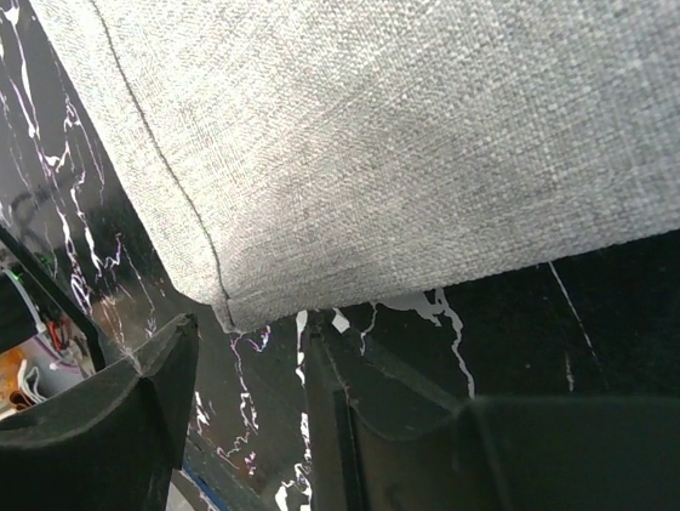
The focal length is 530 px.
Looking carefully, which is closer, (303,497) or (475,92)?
(475,92)

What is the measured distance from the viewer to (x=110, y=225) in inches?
9.92

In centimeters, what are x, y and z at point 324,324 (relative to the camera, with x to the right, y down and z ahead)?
(-0.4, 1.7, 13.2)

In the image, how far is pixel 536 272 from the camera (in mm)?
110

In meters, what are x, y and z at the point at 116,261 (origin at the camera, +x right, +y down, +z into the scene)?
(-0.119, 0.003, 0.269)

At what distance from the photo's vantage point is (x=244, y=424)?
0.248 m

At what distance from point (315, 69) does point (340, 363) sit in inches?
2.46

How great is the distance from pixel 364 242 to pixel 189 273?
7.0 centimetres

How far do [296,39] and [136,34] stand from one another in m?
0.059

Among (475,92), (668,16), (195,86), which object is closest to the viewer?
(668,16)

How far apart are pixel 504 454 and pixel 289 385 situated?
0.174 metres

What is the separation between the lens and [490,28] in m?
0.088

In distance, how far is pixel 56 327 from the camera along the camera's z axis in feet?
1.348

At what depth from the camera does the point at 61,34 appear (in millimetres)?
158

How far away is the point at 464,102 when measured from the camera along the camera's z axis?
0.095 m

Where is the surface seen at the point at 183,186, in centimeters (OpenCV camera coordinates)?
(-4.6, -2.0, 15.1)

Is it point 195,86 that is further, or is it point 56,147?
point 56,147

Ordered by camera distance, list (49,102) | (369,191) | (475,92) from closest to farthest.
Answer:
(475,92) < (369,191) < (49,102)

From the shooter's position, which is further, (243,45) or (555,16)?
(243,45)

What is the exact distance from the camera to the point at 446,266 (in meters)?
0.108

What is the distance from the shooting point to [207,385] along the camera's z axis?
0.847 feet

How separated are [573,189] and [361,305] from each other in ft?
0.243
